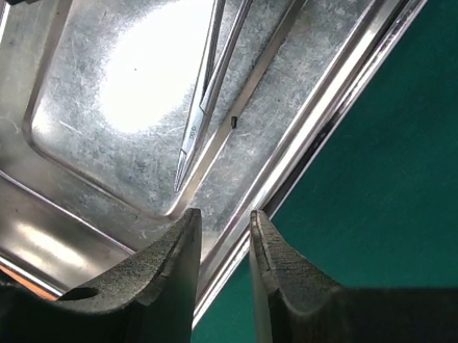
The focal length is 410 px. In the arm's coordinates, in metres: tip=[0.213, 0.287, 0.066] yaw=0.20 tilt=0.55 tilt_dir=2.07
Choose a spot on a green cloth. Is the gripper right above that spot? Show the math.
Green cloth: pixel (451, 156)
Spot straight below the gripper: (246, 174)
Gap right in the image ≈ 0.090 m
Gap up in the image ≈ 0.014 m
Image right, in the arm's axes = (cos(yaw), sin(yaw)) = (cos(0.20), sin(0.20)) = (0.980, 0.199)
Image up, in the arm's axes = (-sin(yaw), cos(yaw)) = (-0.199, 0.980)
Move = gap right × image right + gap up × image up = 0.090 × (0.980, 0.199) + 0.014 × (-0.199, 0.980) = (0.085, 0.032) m
Goal = tip + move = (0.213, 0.287) + (0.085, 0.032) = (0.298, 0.319) m
Length of the move = √(0.085² + 0.032²) = 0.091 m
Lined up (within 0.02 m)? 0.091 ≥ 0.02, so no
